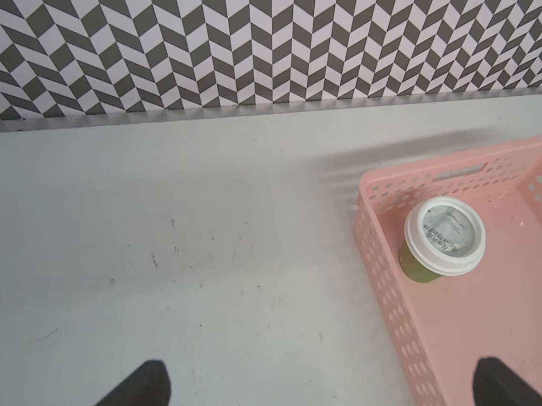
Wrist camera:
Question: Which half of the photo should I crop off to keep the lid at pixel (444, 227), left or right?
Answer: Left.

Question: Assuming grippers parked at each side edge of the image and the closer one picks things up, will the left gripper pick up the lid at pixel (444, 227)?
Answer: No.

